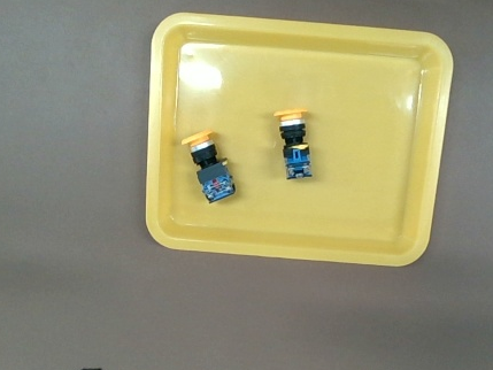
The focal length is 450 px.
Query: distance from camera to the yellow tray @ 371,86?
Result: 517 mm
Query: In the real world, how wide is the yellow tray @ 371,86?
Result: 333 mm
